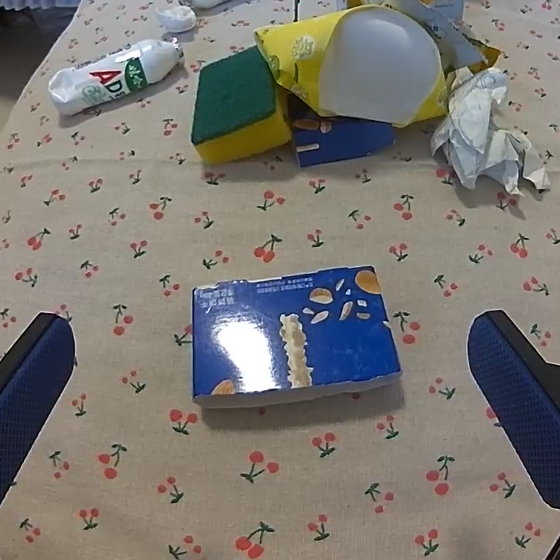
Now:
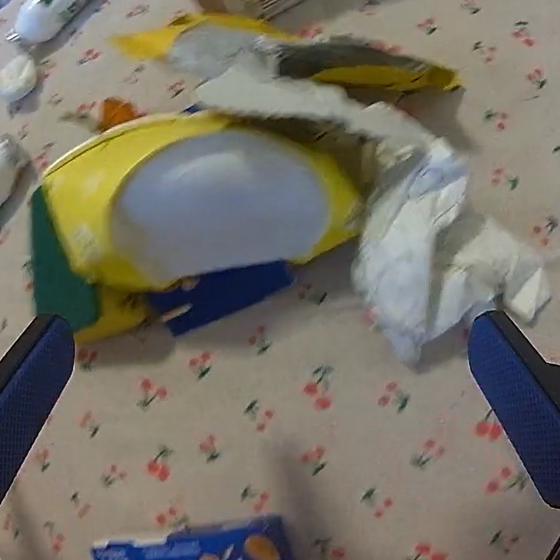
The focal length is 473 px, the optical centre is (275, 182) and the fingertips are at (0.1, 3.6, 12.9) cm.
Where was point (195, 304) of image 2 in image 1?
[321, 146]
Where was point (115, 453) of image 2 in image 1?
[226, 239]
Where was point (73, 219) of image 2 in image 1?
[292, 37]
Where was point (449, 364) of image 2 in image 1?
[491, 207]
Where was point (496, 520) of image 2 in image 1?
[532, 312]
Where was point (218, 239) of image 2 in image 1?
[372, 81]
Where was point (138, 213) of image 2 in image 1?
[345, 38]
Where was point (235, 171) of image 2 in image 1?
[401, 35]
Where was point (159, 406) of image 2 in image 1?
[277, 209]
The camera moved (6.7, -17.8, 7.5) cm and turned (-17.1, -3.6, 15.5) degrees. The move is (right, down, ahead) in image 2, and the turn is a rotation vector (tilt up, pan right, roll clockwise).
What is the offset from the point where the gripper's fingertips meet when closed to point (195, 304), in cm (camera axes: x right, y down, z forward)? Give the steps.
In image 1: (321, 146)
Lens distortion: small
Corrected for the turn = (321, 146) rotated by (17.1, 3.6, -15.5) degrees = (323, -20)
Shift in y = -20 - 304 = -324 px
Pixels from centre = -20 - 182 = -202 px
Depth = (focal length × move down - pixels from centre × move ahead) / shift = (473 × (-17.8) - (-202) × 7.5) / (-324) = (-8419.4 - (-1515)) / (-324) = -6904.4 / (-324) = 21.3 cm
Right of the camera ≈ -3.7 cm
Down from the camera ≈ 5.7 cm
Offset = (right, down, depth) - fingertips = (-3.7, 5.7, 21.3) - (0.1, 3.6, 12.9) = (-3.8, 2.1, 8.4) cm
Would closing now pinch that exact spot? no
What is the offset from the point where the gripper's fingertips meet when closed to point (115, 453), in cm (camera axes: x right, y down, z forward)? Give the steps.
In image 1: (226, 239)
Lens distortion: too large to triangulate
Depth ≈ 19.8 cm
Right of the camera ≈ -8.0 cm
Down from the camera ≈ 13.5 cm
Offset = (right, down, depth) - fingertips = (-8.0, 13.5, 19.8) - (0.1, 3.6, 12.9) = (-8.1, 9.9, 6.9) cm
Would closing now pinch that exact spot? no
